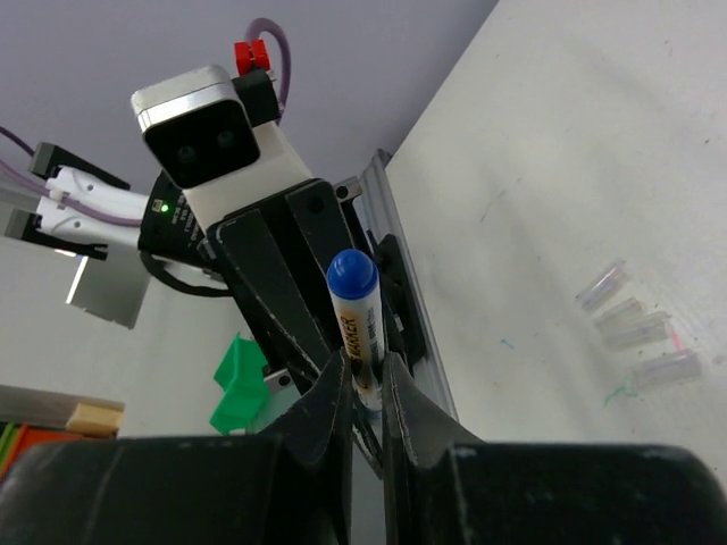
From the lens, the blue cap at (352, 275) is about 10.3 centimeters away.
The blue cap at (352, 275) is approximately 1.2 centimeters in width.
